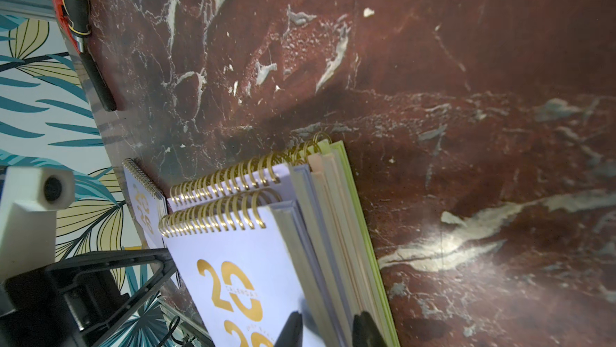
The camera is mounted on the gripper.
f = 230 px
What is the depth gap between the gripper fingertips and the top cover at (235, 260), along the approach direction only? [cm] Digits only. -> 3.0
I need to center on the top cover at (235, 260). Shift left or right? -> left
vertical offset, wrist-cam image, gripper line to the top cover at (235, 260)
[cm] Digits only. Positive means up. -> +0.4
